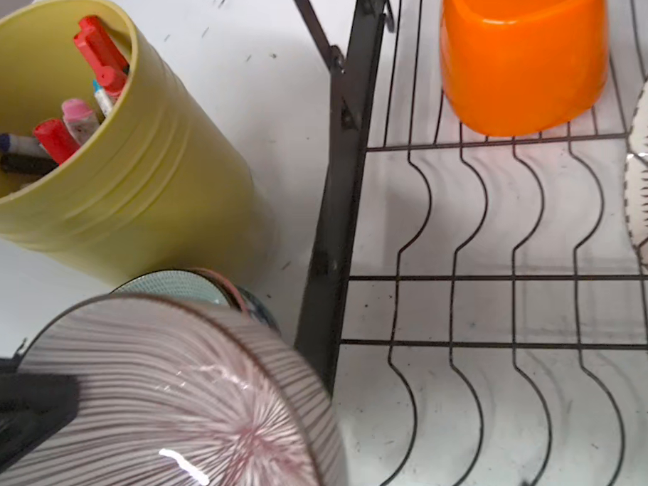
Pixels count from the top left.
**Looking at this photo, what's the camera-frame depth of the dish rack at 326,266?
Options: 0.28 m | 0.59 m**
0.28 m

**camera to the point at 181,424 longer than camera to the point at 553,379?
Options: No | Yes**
No

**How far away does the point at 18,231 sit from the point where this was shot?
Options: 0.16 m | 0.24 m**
0.24 m

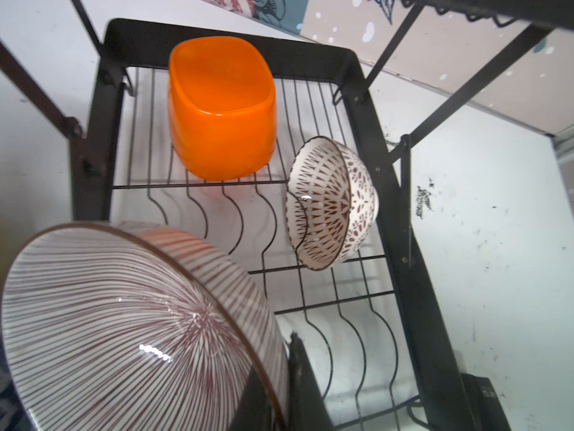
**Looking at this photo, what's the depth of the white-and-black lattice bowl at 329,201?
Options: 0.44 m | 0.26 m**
0.26 m

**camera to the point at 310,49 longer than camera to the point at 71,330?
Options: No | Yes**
Yes

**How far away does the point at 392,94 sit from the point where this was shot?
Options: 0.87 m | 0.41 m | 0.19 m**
0.41 m

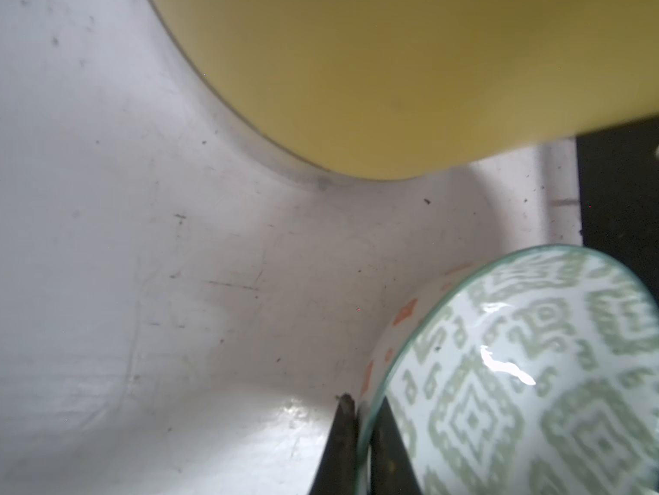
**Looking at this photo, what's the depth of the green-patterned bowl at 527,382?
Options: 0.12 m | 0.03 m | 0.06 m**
0.12 m

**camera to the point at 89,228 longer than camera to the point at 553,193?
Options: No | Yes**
No

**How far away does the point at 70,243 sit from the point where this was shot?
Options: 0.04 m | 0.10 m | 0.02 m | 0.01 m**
0.10 m

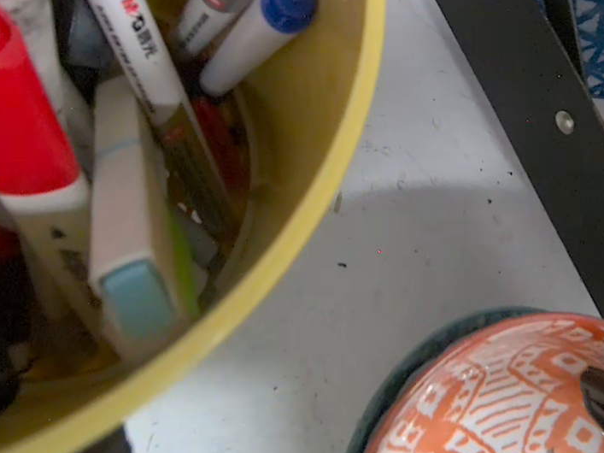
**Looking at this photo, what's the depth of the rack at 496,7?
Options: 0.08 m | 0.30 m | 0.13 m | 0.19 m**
0.19 m

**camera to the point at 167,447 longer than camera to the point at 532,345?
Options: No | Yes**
Yes

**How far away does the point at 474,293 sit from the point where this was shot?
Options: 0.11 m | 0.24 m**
0.24 m

